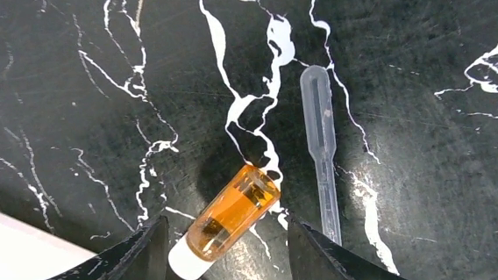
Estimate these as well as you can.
With a barrier placed midway between the amber vial at pixel (228, 218) and the plastic pipette at pixel (322, 145), which side of it in the image, right or left, would the arm reach to grab the amber vial at pixel (228, 218)? -> Left.
An arrow drawn on the photo from the plastic pipette at pixel (322, 145) to the amber vial at pixel (228, 218) points which way horizontally, right or left? -> Left.
